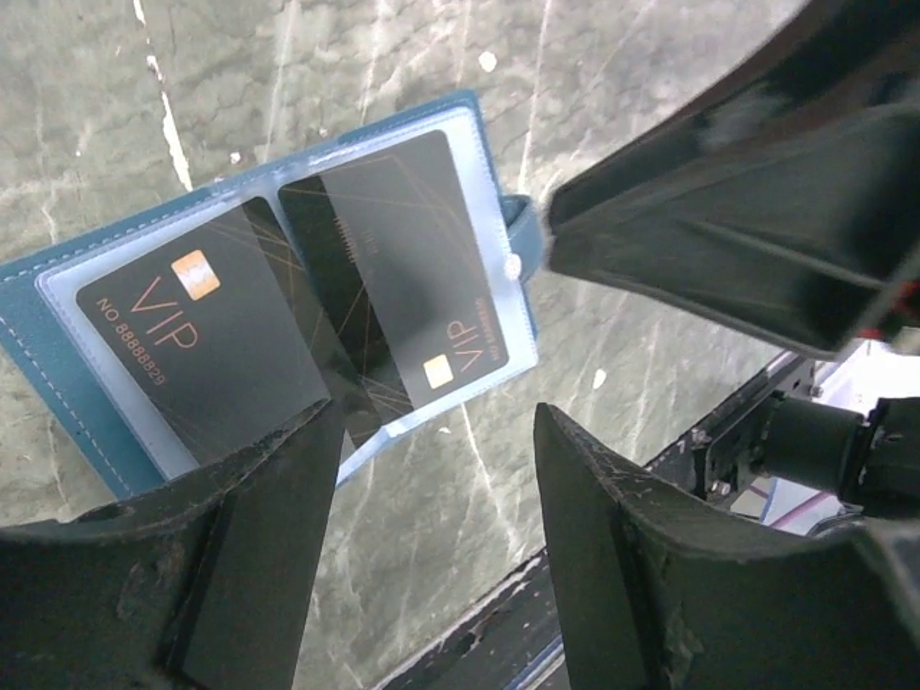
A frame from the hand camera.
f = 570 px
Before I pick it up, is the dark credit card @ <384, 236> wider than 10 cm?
No.
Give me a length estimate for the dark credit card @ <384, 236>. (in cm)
Somewhere around 8.4 cm.
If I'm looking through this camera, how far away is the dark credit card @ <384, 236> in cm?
Maybe 17.4 cm.
